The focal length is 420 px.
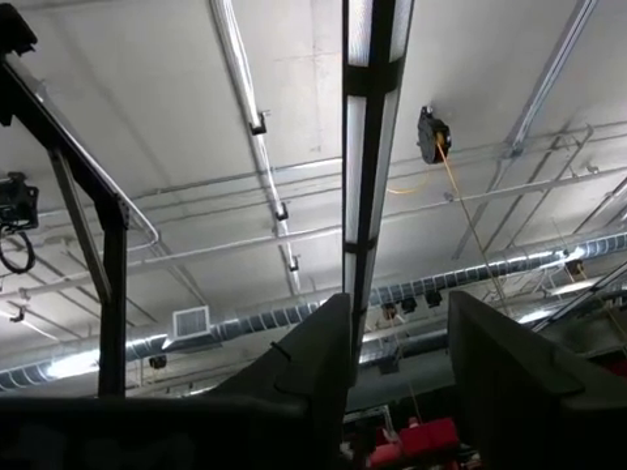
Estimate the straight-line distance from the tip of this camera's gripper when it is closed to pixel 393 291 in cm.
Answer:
438.1

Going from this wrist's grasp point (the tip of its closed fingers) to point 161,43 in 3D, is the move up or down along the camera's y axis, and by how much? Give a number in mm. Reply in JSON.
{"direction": "up", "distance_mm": 882}

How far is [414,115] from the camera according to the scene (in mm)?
2690

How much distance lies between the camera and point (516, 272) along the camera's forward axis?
4380mm

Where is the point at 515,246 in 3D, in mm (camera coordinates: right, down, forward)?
(2239, 124, 4478)

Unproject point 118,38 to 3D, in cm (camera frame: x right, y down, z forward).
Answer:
(-84.4, -85.7, 193.5)

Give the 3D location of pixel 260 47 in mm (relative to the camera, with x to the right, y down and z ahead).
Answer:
(-250, -906, 2082)

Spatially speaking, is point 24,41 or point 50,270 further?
point 50,270

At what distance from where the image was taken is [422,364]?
519.9 centimetres

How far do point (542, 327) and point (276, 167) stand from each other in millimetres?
4316

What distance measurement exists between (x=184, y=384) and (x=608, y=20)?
16.675ft

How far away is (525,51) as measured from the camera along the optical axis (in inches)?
94.16

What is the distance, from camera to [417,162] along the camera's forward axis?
10.072ft

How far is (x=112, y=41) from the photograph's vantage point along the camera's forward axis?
1938 millimetres

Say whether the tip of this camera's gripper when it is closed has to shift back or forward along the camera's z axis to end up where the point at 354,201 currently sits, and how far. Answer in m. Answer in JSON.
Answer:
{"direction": "forward", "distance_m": 1.872}

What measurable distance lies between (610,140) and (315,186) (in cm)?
251.3

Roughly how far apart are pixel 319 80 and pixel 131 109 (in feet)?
3.205

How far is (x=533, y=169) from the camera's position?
11.269ft

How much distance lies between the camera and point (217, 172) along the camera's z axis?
9.040ft

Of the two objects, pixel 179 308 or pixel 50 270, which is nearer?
pixel 50 270

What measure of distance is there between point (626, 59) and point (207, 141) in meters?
2.768

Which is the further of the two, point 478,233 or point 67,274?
point 478,233

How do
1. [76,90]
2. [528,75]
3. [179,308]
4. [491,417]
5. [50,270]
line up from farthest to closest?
[179,308]
[50,270]
[528,75]
[76,90]
[491,417]

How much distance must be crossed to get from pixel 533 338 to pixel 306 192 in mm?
3031

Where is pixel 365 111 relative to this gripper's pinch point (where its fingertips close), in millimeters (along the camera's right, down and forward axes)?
(163, -454, 1377)

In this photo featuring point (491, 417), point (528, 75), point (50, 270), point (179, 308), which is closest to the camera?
point (491, 417)

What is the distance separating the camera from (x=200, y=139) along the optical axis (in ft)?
8.223
